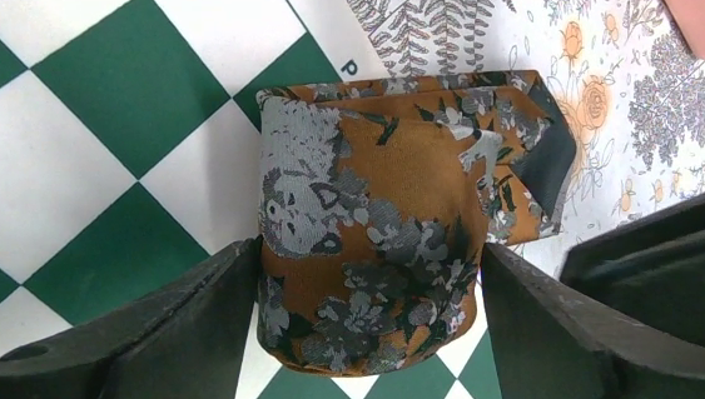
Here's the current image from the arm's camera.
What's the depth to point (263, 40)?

The camera is 6.7 in from point (263, 40).

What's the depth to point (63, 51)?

The camera is 5.3 in from point (63, 51).

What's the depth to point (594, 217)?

The camera is 11.7 in from point (594, 217).

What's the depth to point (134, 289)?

The camera is 5.8 in from point (134, 289).

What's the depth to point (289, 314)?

The camera is 5.3 in from point (289, 314).

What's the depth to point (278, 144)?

The camera is 5.2 in from point (278, 144).

